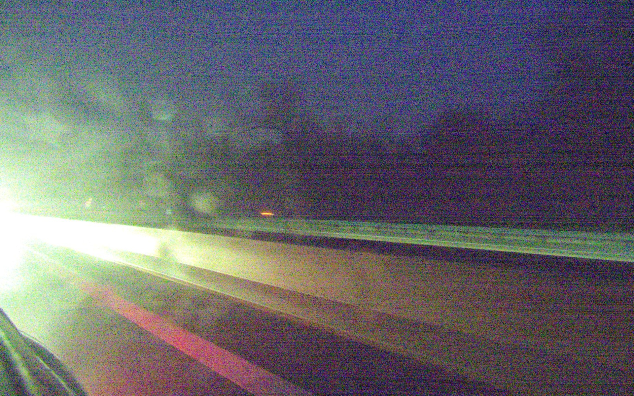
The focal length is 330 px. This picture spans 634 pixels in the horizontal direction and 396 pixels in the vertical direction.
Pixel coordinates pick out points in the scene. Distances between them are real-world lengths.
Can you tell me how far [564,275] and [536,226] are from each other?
18.4 m

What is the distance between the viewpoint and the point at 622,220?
21310 millimetres

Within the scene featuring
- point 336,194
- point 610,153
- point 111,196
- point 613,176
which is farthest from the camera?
point 336,194

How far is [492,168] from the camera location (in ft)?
87.2

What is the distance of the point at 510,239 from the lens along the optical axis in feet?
60.8

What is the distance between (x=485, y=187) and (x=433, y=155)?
178 ft

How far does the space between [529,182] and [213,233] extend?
2797 centimetres

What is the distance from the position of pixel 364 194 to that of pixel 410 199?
7332mm

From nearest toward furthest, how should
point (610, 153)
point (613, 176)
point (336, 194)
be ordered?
1. point (613, 176)
2. point (610, 153)
3. point (336, 194)

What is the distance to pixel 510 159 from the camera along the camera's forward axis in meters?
25.7

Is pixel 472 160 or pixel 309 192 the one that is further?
pixel 309 192

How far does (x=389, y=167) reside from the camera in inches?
1531

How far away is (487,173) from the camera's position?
88.5 ft

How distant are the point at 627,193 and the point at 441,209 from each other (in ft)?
56.2

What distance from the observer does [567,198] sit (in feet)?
76.7

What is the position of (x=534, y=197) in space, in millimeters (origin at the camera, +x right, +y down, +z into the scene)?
(17788, 71, 26383)

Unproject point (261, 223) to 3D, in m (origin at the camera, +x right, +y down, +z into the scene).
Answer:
(-6.06, 3.02, 39.00)

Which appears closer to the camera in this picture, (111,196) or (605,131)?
(111,196)

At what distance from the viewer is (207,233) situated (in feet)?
23.7

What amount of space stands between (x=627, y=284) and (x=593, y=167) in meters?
27.1

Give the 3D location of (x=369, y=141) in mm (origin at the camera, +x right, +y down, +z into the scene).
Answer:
(6822, -6389, 39344)

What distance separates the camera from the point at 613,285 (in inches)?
92.0

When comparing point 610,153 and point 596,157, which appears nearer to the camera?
point 596,157
